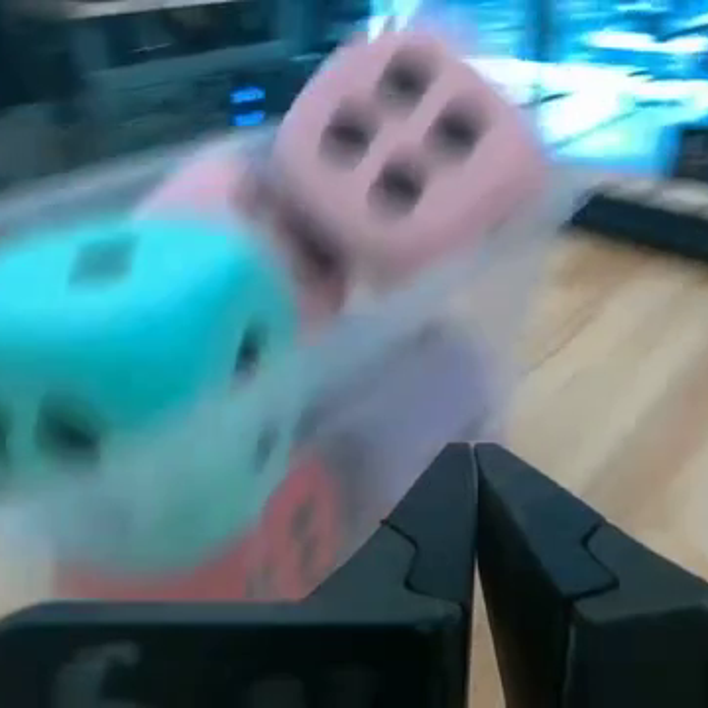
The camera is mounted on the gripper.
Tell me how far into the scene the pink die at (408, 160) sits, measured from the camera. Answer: 0.202 meters
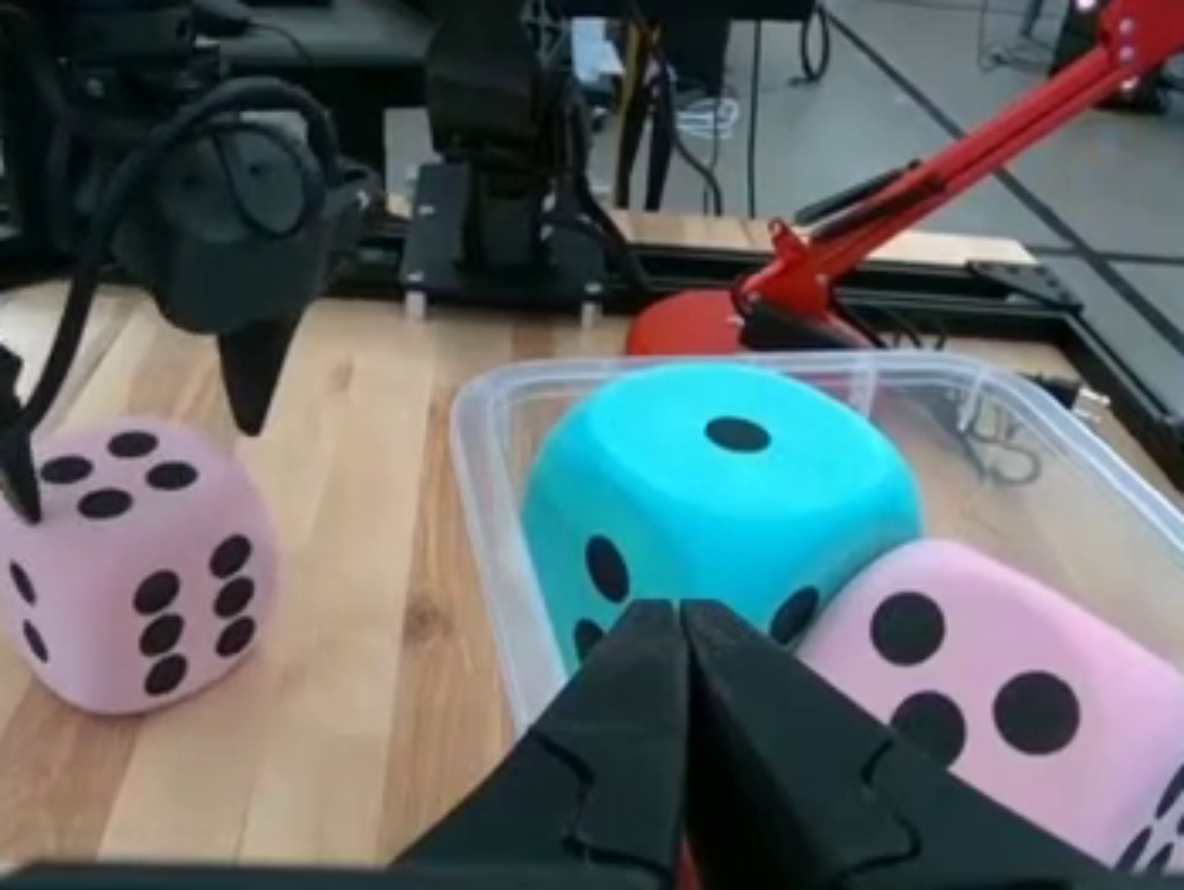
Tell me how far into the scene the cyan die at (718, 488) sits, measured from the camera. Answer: 0.261 meters
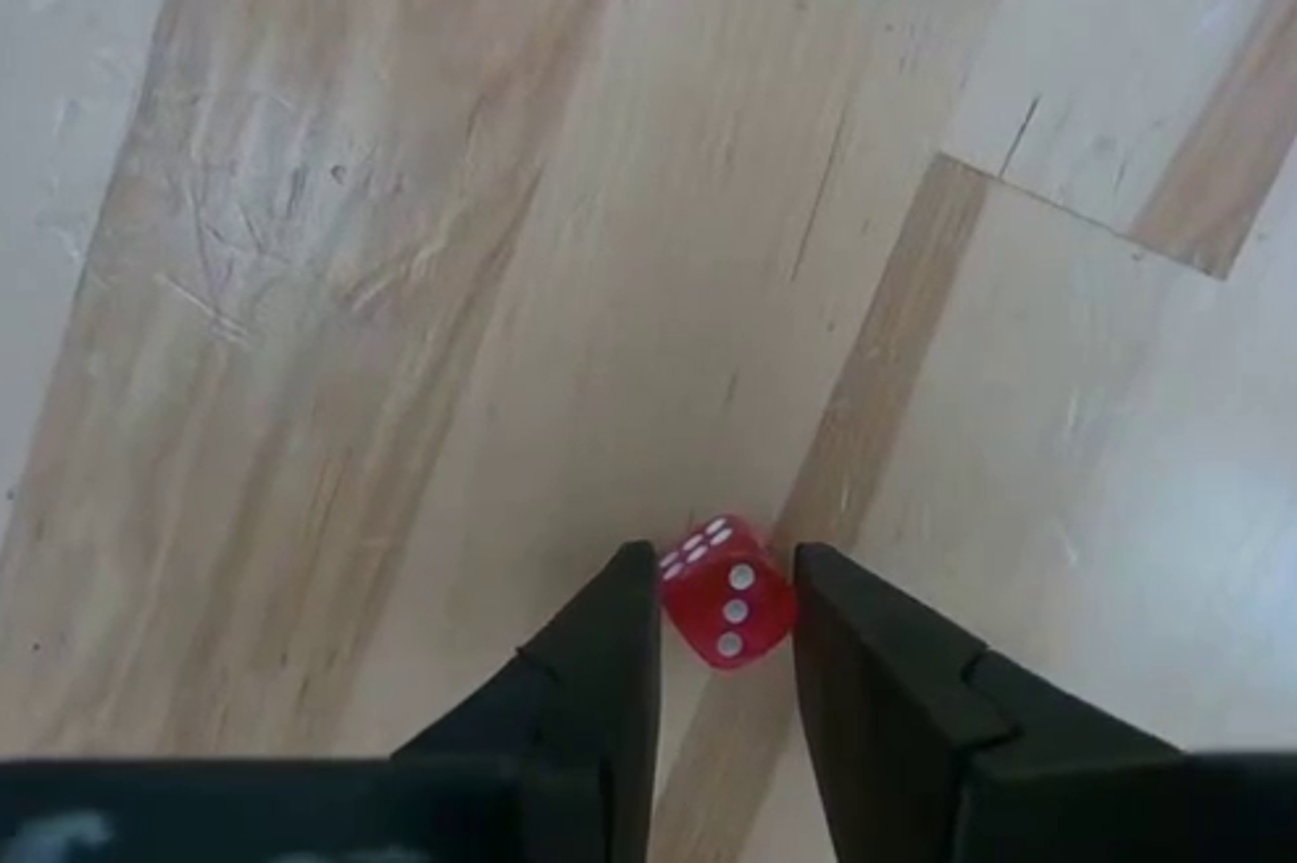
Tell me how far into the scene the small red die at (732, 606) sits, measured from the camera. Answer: 0.104 meters
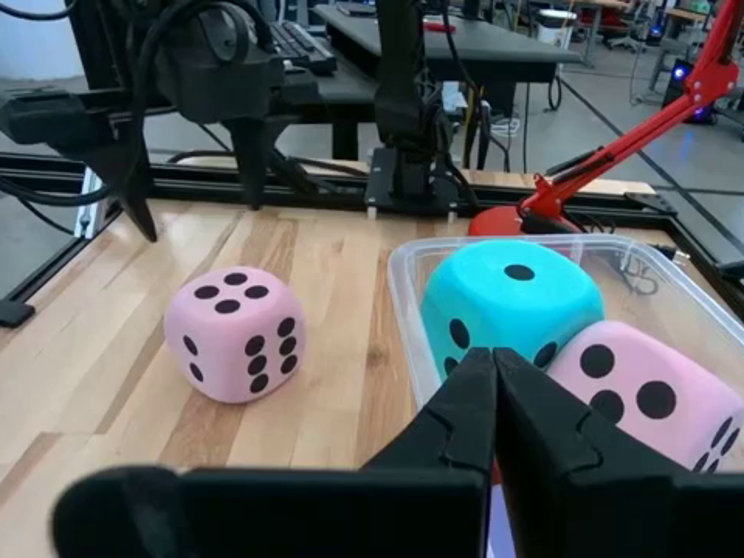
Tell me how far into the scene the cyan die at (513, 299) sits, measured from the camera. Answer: 0.260 meters
